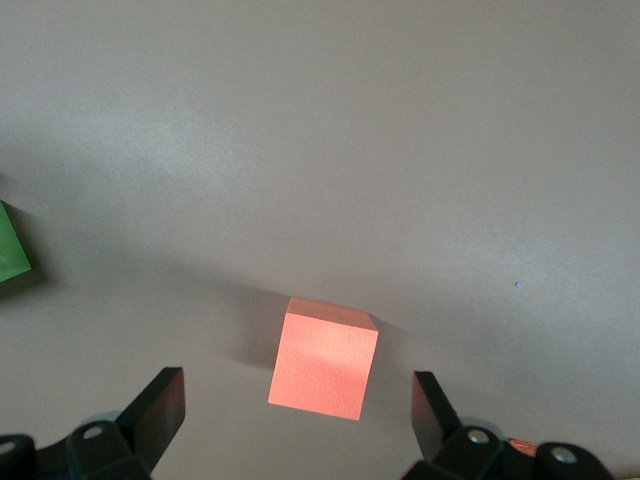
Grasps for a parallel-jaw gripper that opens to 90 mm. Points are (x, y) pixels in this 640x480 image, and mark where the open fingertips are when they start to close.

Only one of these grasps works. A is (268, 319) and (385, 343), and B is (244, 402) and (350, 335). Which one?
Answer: A

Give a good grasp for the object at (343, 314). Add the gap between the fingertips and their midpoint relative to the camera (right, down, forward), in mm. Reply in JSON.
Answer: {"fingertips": [[266, 340], [379, 363]], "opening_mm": 81, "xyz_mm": [0, 76, 274]}

